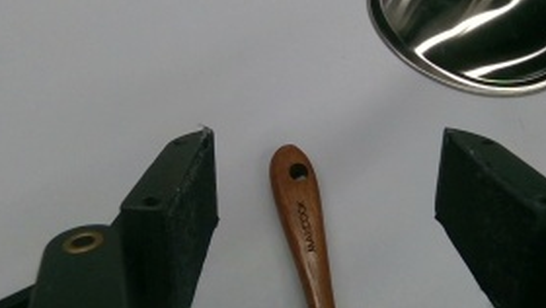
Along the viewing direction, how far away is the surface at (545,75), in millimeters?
Approx. 258 mm.
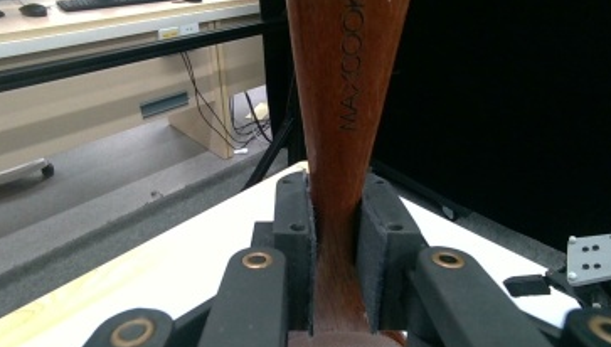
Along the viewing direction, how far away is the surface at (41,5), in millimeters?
Approx. 1252 mm.
